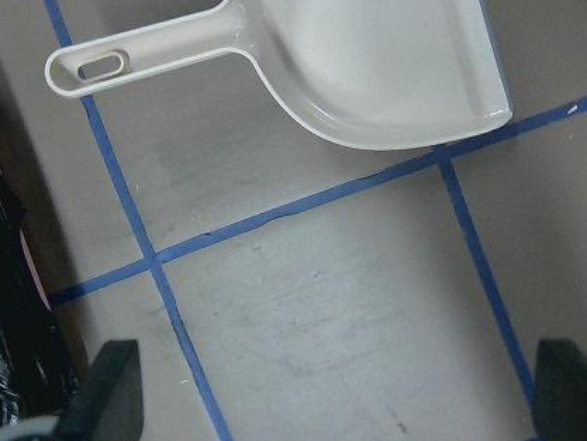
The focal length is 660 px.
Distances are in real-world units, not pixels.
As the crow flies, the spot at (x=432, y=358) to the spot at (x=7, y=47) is 41 cm.
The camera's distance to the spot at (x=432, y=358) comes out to 51 cm.
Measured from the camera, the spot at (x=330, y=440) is 53 cm away.
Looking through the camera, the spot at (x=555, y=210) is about 49 cm away.
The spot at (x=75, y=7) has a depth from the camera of 50 cm.
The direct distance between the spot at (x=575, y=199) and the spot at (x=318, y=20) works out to 23 cm.
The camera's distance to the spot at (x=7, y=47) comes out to 51 cm.
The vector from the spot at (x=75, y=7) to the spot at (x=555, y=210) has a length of 39 cm.
